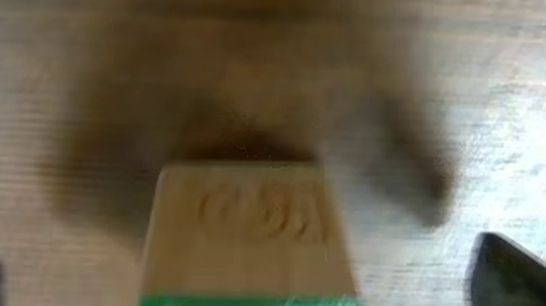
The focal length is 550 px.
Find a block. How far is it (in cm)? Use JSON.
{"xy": [247, 286], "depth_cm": 7.5}
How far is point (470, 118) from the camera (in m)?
0.094
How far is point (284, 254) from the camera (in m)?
0.080
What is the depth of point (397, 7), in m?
0.086
